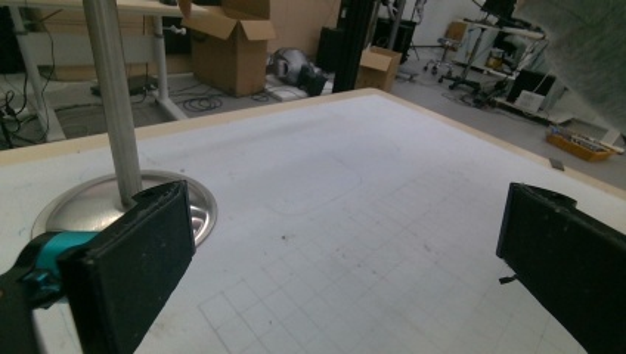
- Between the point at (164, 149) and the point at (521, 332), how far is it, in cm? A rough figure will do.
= 42
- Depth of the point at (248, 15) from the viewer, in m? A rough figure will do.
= 2.25
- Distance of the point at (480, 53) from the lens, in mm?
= 3703
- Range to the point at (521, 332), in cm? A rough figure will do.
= 26
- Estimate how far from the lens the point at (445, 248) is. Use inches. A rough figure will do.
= 13
